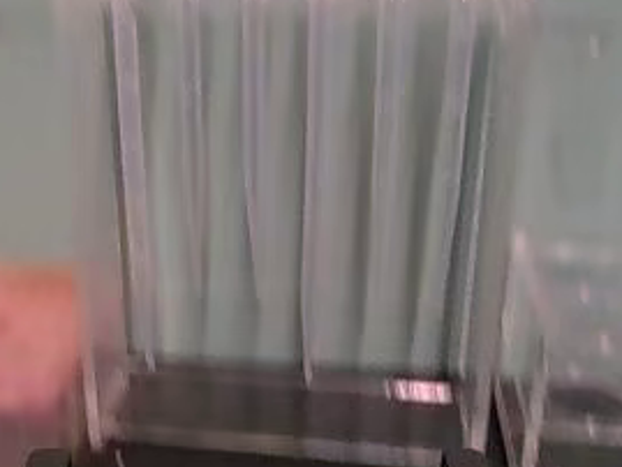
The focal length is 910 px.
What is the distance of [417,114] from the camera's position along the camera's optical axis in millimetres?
360

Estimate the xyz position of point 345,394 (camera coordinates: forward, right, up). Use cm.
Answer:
(39.6, 1.4, -6.8)

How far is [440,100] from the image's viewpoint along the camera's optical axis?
356 mm

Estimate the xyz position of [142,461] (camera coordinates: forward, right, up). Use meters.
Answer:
(0.352, -0.066, -0.088)

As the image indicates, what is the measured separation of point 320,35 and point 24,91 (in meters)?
0.129

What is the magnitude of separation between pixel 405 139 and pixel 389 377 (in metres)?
0.109

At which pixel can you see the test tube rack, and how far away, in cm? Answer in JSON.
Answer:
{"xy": [301, 144], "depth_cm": 37.0}

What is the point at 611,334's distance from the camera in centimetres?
33.7

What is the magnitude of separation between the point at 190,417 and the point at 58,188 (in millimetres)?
115

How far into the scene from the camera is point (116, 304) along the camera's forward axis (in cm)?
39.2

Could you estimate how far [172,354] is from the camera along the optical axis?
0.415 meters

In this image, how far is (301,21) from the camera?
0.345 meters

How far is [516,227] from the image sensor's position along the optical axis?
1.272 feet

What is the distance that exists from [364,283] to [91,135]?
0.132 m

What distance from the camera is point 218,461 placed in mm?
354
